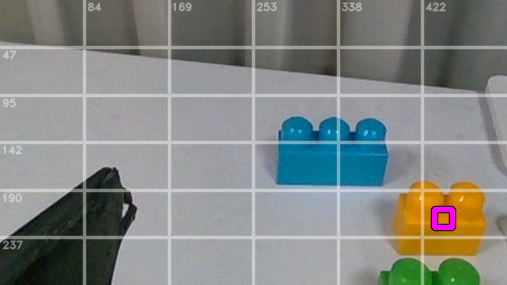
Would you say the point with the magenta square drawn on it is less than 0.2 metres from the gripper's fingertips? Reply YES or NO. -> NO
